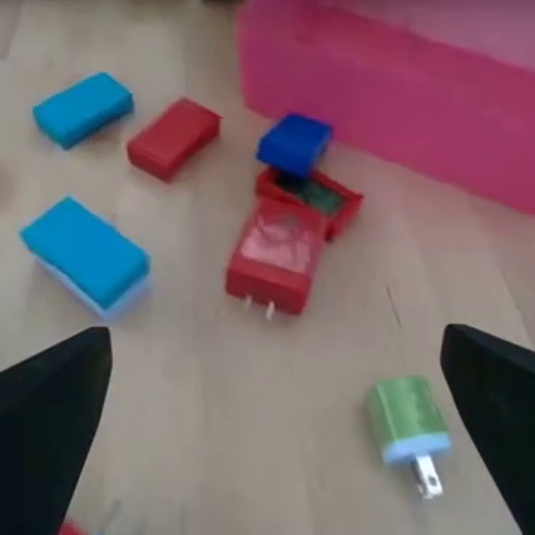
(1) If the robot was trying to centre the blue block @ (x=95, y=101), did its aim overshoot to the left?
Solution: no
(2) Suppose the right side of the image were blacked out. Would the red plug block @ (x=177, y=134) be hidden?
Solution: no
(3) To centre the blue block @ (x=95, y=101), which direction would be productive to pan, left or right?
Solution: left
